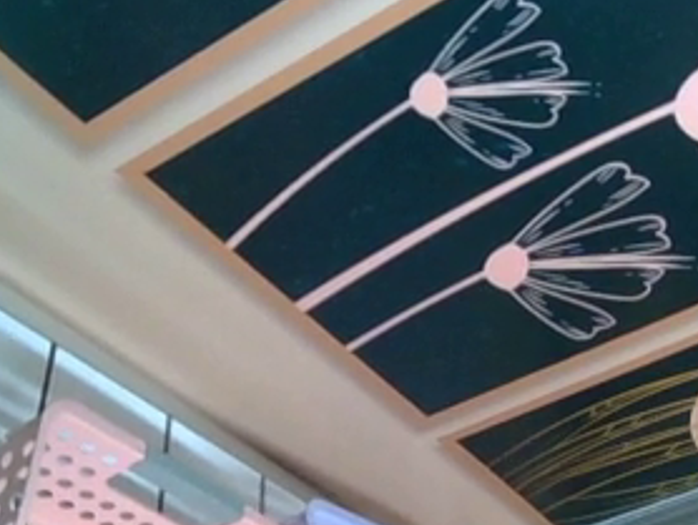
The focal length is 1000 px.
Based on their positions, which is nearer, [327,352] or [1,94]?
[1,94]

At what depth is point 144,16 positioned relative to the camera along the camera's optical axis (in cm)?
52.3

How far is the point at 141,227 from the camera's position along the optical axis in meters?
0.625

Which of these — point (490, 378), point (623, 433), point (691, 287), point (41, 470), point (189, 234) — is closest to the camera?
point (41, 470)

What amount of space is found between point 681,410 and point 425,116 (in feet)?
1.222

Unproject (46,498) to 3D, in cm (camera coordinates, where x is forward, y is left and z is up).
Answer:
(54.7, 16.1, -12.8)

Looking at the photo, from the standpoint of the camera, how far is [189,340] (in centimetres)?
70.2

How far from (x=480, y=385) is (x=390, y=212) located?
19.4cm

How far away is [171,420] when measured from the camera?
2.317ft

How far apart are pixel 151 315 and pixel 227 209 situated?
4.33 inches

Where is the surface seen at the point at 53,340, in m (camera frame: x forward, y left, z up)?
(0.646, 0.181, -0.050)

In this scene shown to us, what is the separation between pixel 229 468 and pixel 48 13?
34.8 cm

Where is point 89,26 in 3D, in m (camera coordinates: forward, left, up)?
(0.527, 0.126, 0.114)

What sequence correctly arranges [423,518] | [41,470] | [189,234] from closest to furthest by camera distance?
[41,470] → [189,234] → [423,518]

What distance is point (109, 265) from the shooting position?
2.124 ft

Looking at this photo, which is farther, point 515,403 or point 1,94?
point 515,403

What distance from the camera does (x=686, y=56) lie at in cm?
53.7

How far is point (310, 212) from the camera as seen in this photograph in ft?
2.031

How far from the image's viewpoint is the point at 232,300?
67.4cm

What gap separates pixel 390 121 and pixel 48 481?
0.266 meters

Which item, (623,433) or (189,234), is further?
(623,433)

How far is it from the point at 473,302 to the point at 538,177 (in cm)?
11.7

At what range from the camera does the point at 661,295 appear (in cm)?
67.7
